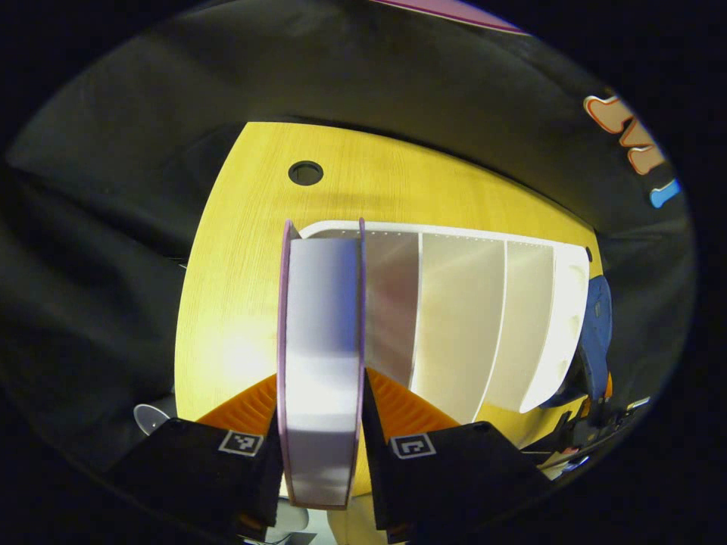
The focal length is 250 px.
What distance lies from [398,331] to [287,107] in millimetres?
392

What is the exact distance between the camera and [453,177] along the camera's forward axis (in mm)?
413

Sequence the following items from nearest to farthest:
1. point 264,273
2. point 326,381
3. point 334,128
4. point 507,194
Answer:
point 326,381 < point 264,273 < point 334,128 < point 507,194

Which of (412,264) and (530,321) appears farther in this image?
(530,321)

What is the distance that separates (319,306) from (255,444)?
0.070 metres

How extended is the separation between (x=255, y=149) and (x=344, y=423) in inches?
16.27

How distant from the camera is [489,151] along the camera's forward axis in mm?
348

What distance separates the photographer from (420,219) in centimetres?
37.0

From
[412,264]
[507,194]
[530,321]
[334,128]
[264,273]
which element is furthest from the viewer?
[507,194]

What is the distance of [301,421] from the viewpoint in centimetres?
8.5

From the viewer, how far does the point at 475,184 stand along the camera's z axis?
1.401 ft

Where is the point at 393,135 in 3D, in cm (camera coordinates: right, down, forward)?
(6.3, -28.2, 37.4)

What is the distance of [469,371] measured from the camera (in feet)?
0.677

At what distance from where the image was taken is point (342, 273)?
0.108 m

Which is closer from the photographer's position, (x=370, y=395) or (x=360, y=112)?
(x=370, y=395)

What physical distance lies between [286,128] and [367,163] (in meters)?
0.164

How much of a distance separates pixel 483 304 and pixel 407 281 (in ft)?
0.300

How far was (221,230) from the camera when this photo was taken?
278 mm

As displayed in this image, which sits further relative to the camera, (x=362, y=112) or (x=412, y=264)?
(x=362, y=112)

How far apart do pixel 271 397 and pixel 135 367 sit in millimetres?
750

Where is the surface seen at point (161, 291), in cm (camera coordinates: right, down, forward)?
(-54.0, 5.5, 48.6)

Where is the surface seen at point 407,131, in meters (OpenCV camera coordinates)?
(0.086, -0.276, 0.350)

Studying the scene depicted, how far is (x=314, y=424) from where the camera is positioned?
0.282ft
